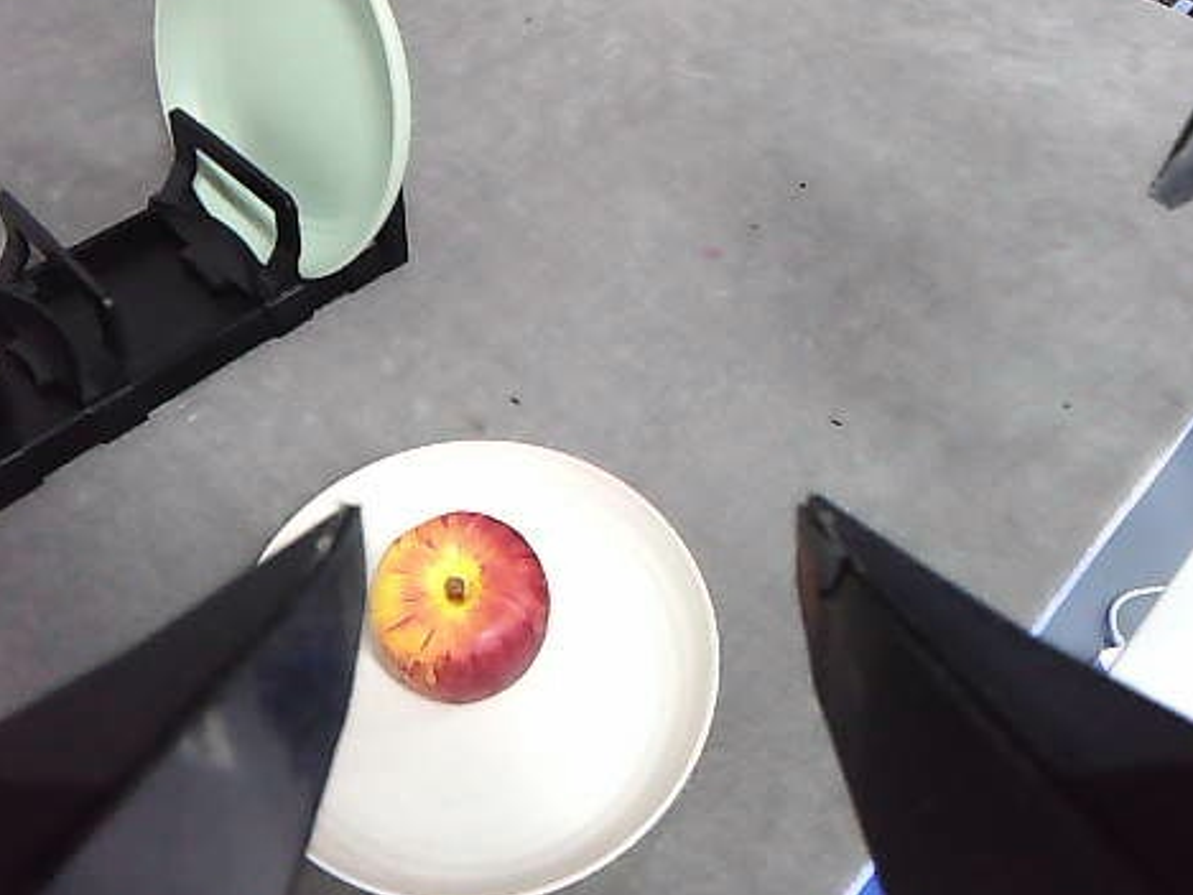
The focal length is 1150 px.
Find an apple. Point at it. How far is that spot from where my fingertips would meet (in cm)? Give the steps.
Where the fingertips would meet: pixel (581, 538), depth ~ 13.3 cm
Apple: pixel (457, 590), depth ~ 48.0 cm
Forward = object depth - fingertip depth = 48.0 - 13.3 = 34.7 cm
Right of the fingertips ~ -5.1 cm
Down from the fingertips ~ 9.1 cm
Straight-line distance = sqrt(forward**2 + right**2 + down**2) = sqrt(34.7**2 + (-5.1)**2 + 9.1**2) = 36.2 cm
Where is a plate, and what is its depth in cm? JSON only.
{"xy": [276, 34], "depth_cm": 61.6}
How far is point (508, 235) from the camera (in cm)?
67.8
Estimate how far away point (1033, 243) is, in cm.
69.4
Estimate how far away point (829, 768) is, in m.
0.475
